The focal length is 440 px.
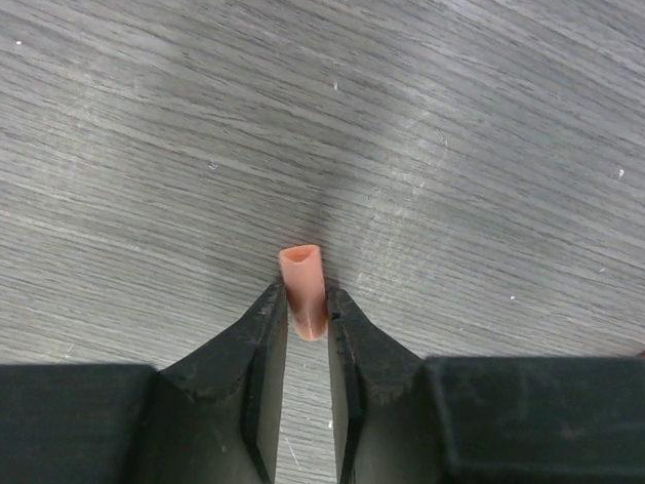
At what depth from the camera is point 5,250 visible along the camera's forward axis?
13.6 centimetres

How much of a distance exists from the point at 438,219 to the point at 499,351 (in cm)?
6.2

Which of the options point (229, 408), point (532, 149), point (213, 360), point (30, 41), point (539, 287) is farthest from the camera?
point (539, 287)

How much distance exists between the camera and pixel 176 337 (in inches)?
6.06

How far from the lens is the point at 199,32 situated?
0.116 meters

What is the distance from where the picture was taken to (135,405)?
1.25 inches

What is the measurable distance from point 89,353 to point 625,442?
16.2 cm

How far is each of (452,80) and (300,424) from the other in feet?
0.445

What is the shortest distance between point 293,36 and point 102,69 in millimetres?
52

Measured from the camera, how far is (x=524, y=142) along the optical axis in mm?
136

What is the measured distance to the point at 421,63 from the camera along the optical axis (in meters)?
0.124

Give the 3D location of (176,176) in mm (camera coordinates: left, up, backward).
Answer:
(43, 19, -131)

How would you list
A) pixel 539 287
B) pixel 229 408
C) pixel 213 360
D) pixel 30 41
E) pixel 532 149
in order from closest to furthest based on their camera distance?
pixel 229 408 < pixel 213 360 < pixel 30 41 < pixel 532 149 < pixel 539 287

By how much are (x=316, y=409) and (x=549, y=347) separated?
0.092 m

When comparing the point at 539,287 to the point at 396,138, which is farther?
the point at 539,287

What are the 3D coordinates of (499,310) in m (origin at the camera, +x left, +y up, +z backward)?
(-0.064, -0.025, -0.161)

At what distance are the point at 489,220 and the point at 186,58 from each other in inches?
4.11

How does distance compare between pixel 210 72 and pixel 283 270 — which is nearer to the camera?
pixel 210 72

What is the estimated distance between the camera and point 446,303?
0.516 ft

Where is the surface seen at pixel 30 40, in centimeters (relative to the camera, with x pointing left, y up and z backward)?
(7.6, 5.3, -11.3)

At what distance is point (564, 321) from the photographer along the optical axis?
6.50 inches

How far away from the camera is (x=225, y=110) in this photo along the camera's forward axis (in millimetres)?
125

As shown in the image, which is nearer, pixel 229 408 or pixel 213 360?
pixel 229 408
